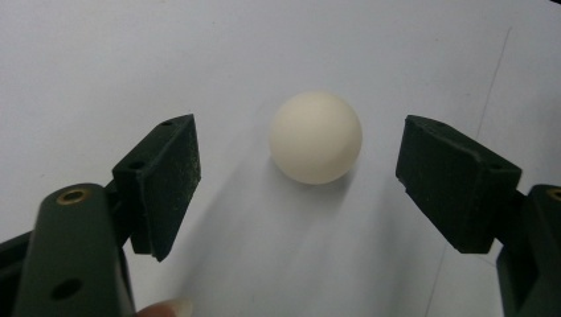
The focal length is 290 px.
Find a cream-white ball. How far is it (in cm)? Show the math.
Pixel: (315, 136)
Edges: (315, 91), (315, 184)
Size in the image = 184 - 91 = 93 px
Physical size ≈ 3.7 cm
Depth = focal length * physical size / size in the image = 290 * 3.7 / 93 = 11.5 cm
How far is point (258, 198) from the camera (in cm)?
13.0
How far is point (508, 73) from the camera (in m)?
0.193
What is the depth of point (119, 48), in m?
0.165
